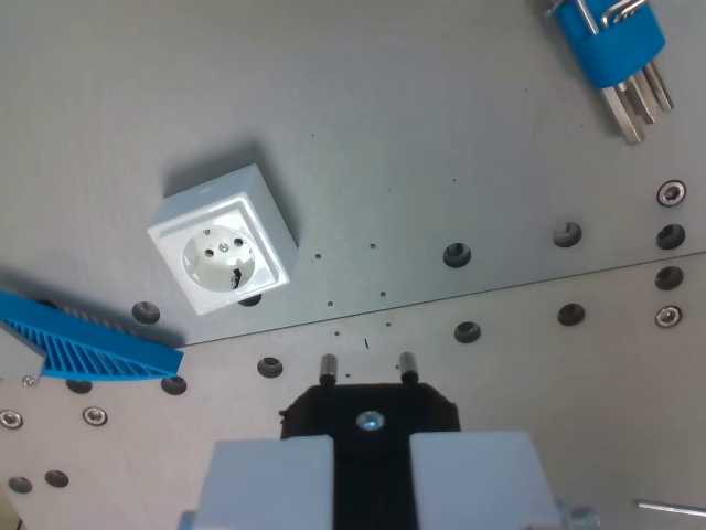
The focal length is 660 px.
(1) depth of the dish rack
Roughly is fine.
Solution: I can't tell, because I don't see any dish rack.
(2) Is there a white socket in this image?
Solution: Yes.
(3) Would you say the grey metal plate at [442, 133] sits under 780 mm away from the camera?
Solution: Yes.
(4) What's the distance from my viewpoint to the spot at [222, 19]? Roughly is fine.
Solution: 362 mm.
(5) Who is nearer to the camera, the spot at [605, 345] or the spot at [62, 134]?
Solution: The spot at [62, 134].
